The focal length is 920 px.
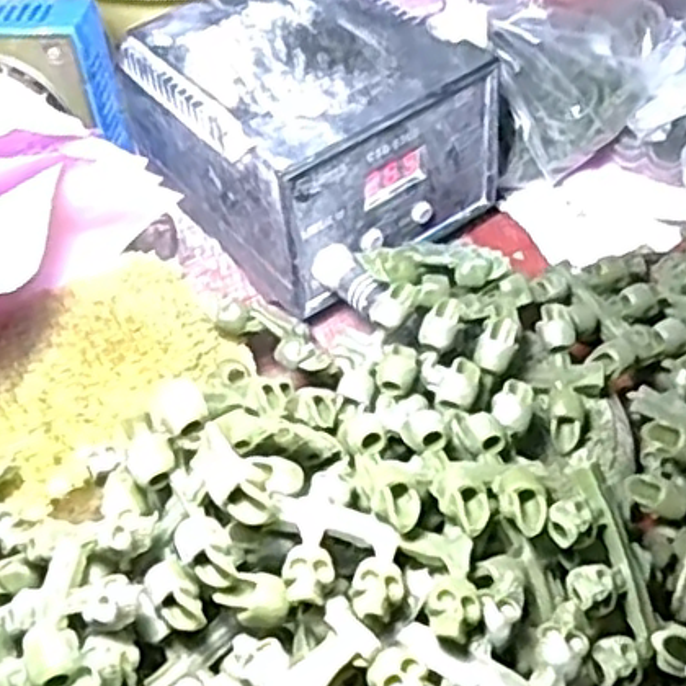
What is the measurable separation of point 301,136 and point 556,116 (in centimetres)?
14.3

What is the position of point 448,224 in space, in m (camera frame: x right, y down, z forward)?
(0.049, -0.055, 0.429)

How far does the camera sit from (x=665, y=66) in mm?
432

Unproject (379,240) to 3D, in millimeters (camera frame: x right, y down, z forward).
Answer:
(16, -44, 399)

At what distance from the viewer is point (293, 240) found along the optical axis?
0.36 meters

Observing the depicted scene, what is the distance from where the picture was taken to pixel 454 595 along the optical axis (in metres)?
0.24

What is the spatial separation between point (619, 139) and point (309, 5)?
0.16 meters

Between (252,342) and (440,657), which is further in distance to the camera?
(252,342)

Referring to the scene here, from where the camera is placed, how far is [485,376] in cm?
32.4

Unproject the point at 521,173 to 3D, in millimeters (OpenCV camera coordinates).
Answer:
(87, -82, 447)

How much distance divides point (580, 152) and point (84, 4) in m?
0.24

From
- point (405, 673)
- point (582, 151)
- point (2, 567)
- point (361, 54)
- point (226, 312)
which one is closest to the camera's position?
point (405, 673)

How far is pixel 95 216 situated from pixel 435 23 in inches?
6.75

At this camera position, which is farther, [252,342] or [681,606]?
[252,342]

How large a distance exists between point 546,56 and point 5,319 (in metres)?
0.26

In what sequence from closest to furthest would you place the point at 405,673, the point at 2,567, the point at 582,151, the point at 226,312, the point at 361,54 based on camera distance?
1. the point at 405,673
2. the point at 2,567
3. the point at 226,312
4. the point at 361,54
5. the point at 582,151

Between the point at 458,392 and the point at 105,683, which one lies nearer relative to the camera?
the point at 105,683

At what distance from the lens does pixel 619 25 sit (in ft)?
1.41

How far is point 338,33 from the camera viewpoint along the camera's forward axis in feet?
1.31

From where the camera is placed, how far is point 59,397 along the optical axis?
1.135ft

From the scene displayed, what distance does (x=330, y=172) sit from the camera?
35.9 centimetres

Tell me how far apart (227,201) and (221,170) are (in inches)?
0.57

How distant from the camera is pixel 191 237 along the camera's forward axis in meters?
0.45
